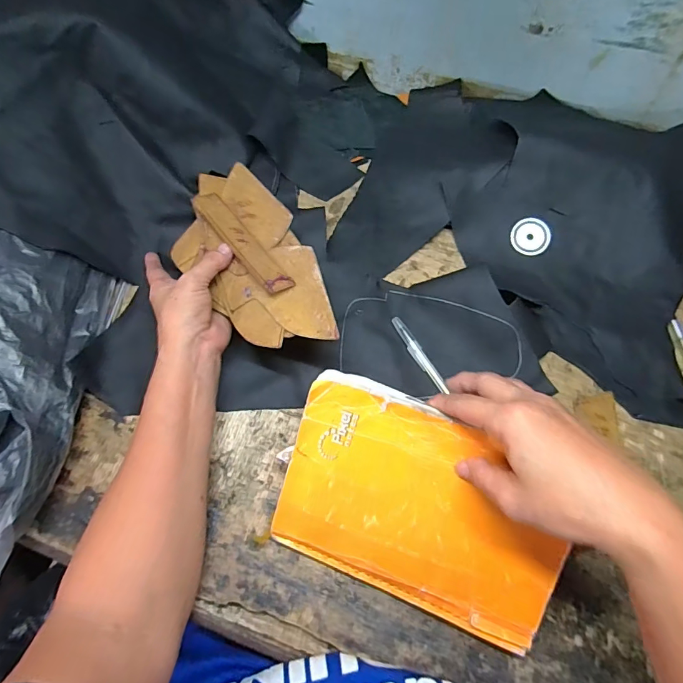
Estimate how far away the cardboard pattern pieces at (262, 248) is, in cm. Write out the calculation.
Opposite edges: (197, 188), (338, 338)
Actual span ≈ 18.8 cm
Span in pixels = √((338 - 197)² + (338 - 188)²) = 206 px
Focal length ≈ 430 px
Distance from the camera = focal length · actual span / span in pixels = 430 · 18.8 / 206 = 39.2 cm
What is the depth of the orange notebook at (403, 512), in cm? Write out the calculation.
Opposite edges: (291, 449), (560, 576)
Actual span ≈ 21.2 cm
Span in pixels = √((560 - 291)² + (576 - 449)²) = 297 px
Distance from the camera = focal length · actual span / span in pixels = 430 · 21.2 / 297 = 30.7 cm
